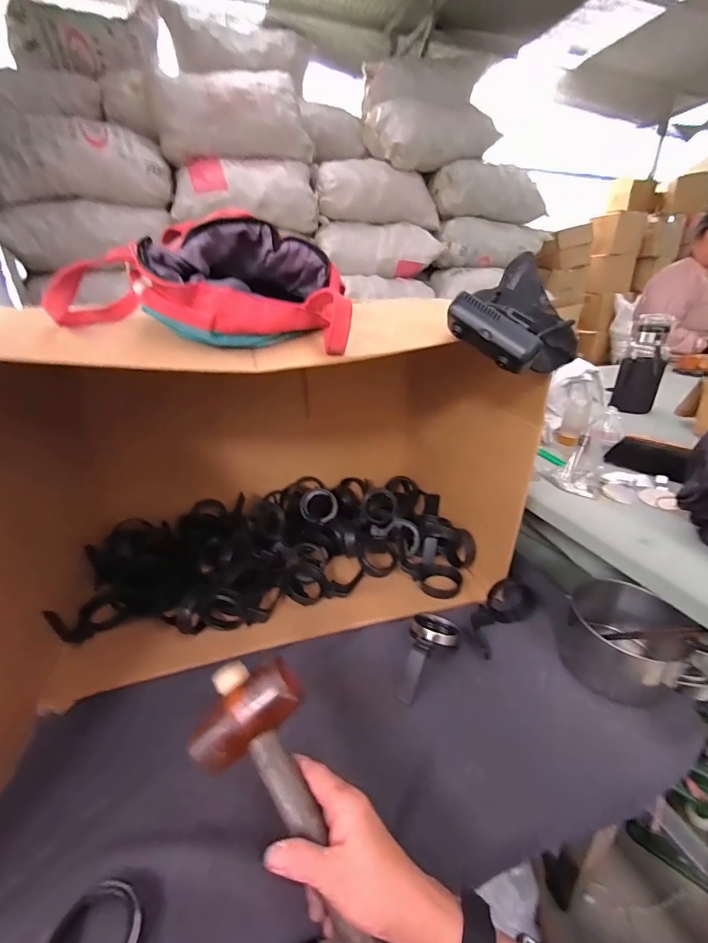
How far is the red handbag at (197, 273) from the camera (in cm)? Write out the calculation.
Endpoints: (49, 283), (351, 302)
Real size ≈ 34.9 cm
Apparent size = √((351 − 49)² + (302 − 283)²) = 303 px
Focal length ≈ 400 px
Distance = focal length × real size ÷ apparent size = 400 × 34.9 ÷ 303 = 46.1 cm
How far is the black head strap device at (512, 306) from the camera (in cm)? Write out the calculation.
Endpoints: (511, 262), (568, 363)
Real size ≈ 13.3 cm
Apparent size = √((568 − 511)² + (363 − 262)²) = 116 px
Distance = focal length × real size ÷ apparent size = 400 × 13.3 ÷ 116 = 45.9 cm
